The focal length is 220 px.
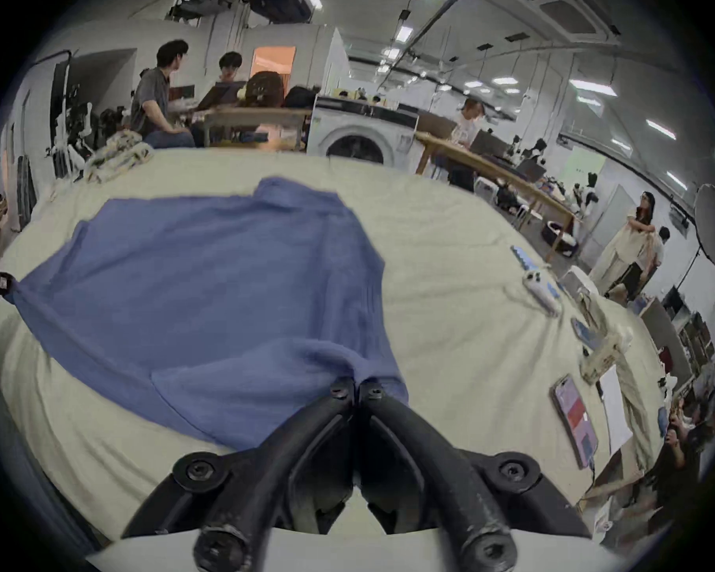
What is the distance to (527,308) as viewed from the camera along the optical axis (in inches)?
13.93

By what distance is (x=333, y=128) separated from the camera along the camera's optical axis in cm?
102.8

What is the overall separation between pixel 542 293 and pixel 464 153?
1.064 m

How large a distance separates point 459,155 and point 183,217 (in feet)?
4.454

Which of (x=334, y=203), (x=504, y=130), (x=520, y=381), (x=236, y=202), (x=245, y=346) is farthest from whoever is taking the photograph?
(x=504, y=130)

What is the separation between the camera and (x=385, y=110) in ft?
3.137

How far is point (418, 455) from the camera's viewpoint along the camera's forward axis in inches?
2.18

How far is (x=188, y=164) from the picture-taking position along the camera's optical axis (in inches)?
21.12

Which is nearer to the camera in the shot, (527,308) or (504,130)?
(527,308)

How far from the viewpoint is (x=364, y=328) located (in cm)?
23.9

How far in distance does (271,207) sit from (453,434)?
0.423 m

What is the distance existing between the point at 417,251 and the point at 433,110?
7854 millimetres

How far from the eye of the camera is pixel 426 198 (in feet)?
2.067

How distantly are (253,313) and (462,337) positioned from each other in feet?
0.844

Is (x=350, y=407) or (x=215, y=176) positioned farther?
(x=215, y=176)

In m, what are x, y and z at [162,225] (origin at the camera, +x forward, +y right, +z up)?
(0.278, -0.334, 0.102)

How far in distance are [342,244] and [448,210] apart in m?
0.426

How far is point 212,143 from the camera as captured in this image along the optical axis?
4.270 ft

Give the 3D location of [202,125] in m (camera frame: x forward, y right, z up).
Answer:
(1.116, -1.162, 1.200)

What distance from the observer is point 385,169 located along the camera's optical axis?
80.7 centimetres

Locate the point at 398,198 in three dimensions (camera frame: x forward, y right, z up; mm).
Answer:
(567, 111, 236)

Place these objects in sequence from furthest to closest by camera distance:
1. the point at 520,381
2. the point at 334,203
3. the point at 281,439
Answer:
the point at 334,203
the point at 520,381
the point at 281,439

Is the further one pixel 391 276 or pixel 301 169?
pixel 301 169
